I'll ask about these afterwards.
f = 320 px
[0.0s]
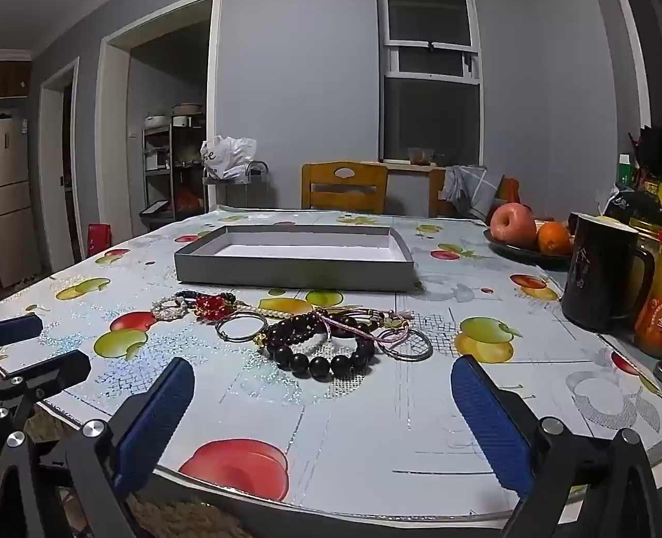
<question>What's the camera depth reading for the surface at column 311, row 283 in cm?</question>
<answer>approximately 37.0 centimeters</answer>
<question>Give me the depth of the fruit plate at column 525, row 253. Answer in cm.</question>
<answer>approximately 47.6 centimeters</answer>
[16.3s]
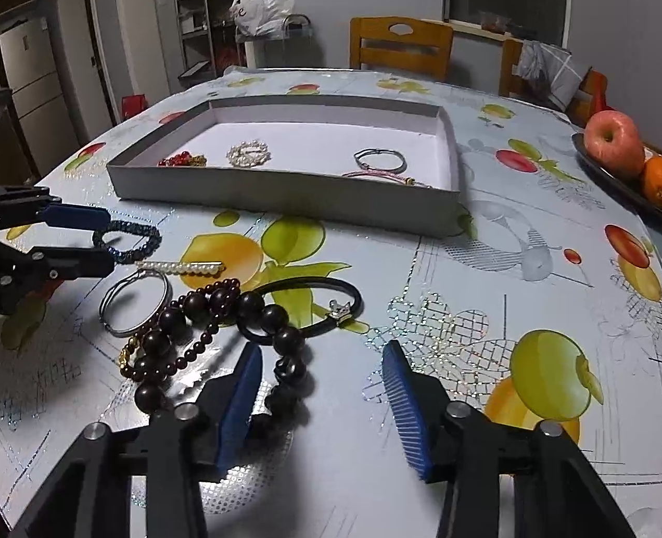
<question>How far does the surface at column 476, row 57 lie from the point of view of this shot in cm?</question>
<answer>approximately 99.2 centimeters</answer>
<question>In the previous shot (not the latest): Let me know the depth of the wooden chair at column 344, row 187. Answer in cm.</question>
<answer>approximately 153.0 centimeters</answer>
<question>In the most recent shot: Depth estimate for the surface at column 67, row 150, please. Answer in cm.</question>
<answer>approximately 236.1 centimeters</answer>
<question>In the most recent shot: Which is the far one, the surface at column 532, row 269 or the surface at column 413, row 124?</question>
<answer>the surface at column 413, row 124</answer>
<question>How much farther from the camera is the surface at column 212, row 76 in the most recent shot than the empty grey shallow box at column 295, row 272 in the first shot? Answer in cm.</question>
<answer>177.9 centimeters</answer>
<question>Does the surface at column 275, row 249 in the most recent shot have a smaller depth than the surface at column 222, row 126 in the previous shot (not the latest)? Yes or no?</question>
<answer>yes</answer>
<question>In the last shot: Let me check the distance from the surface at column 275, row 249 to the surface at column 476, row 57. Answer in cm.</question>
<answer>approximately 131.9 centimeters</answer>
